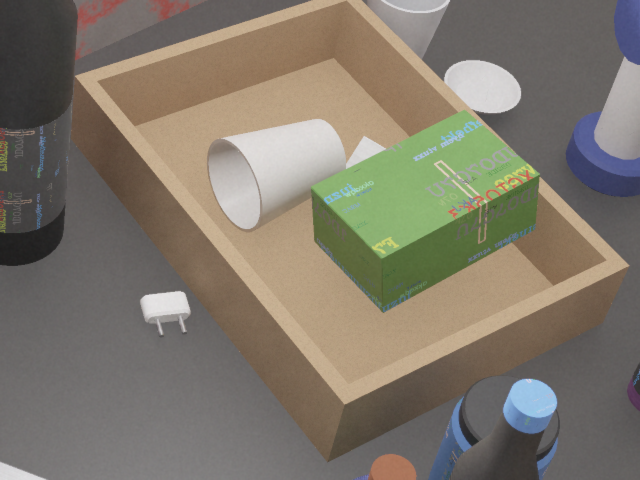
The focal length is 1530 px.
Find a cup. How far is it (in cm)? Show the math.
Pixel: (273, 169)
Opposite edges: (212, 189), (345, 162)
Size in the image = sqrt((345 - 212)^2 + (189 - 162)^2) = 136 px
Physical size: about 11.9 cm
Distance from the camera = focal length * physical size / size in the image = 1530 * 11.9 / 136 = 133.9 cm
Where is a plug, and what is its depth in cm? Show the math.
Pixel: (165, 309)
Opposite edges: (144, 317), (190, 311)
Size in the image = sqrt((190 - 144)^2 + (317 - 311)^2) = 46 px
Physical size: about 3.8 cm
Distance from the camera = focal length * physical size / size in the image = 1530 * 3.8 / 46 = 126.4 cm
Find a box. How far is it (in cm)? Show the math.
Pixel: (424, 209)
Opposite edges: (331, 258), (518, 156)
Size in the image = sqrt((518 - 331)^2 + (258 - 156)^2) = 213 px
Physical size: about 17.5 cm
Distance from the camera = focal length * physical size / size in the image = 1530 * 17.5 / 213 = 125.7 cm
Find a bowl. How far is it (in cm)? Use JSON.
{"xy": [483, 86], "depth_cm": 151.9}
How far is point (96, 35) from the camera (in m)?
1.854
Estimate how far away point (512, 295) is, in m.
1.333
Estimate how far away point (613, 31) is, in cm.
162.3
